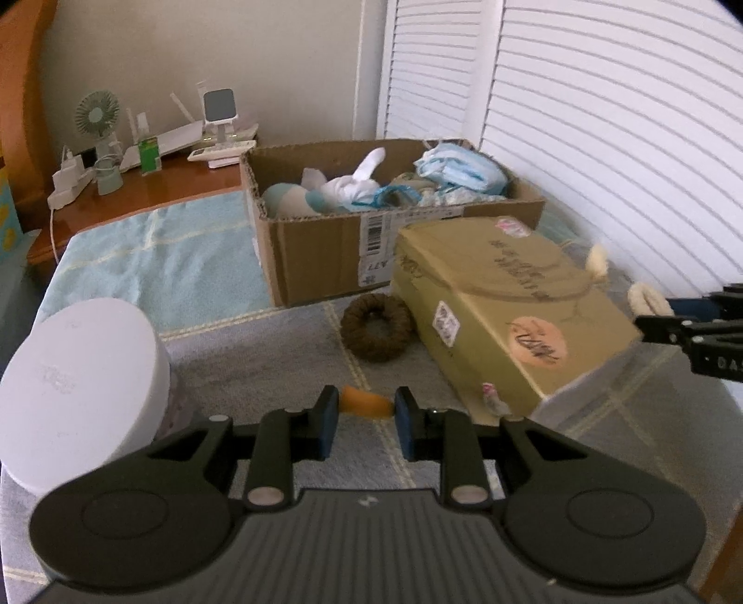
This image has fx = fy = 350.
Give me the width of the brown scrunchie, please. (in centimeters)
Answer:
4.3cm
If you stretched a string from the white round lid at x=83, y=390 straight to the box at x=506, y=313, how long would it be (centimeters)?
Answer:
18.4cm
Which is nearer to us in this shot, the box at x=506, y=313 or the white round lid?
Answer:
the white round lid
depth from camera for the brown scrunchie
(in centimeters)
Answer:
19.8cm
